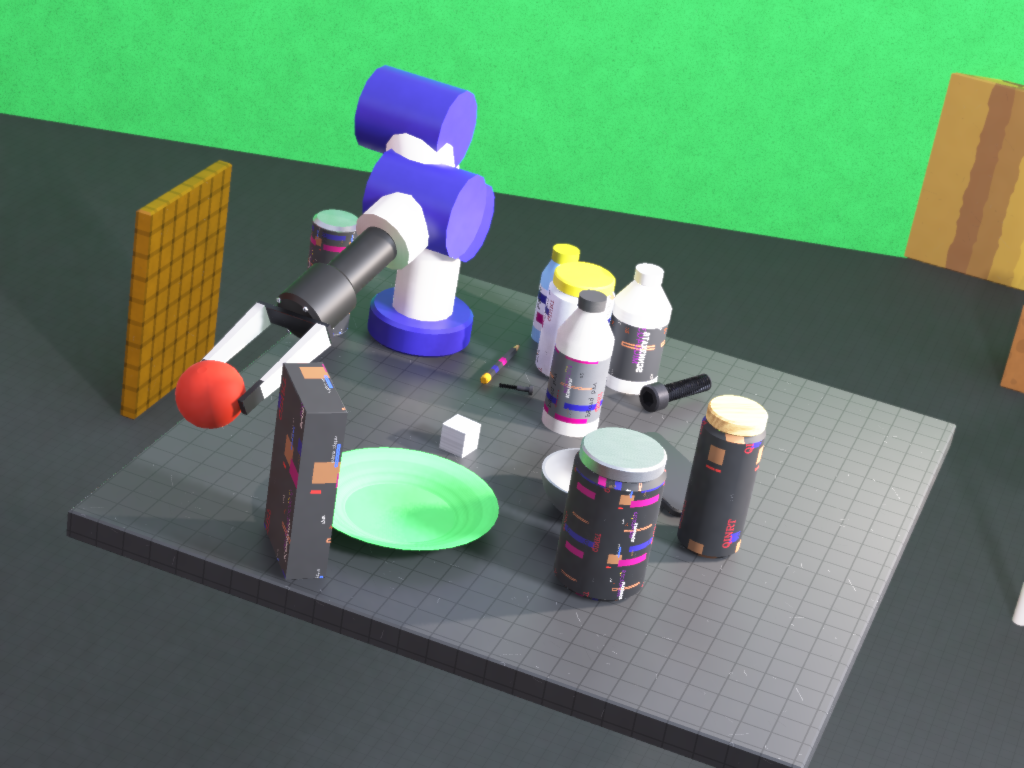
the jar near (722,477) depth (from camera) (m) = 2.01
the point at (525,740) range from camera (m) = 3.30
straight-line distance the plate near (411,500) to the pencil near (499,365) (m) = 0.32
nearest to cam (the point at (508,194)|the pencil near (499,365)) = pencil near (499,365)
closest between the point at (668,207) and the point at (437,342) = point at (437,342)
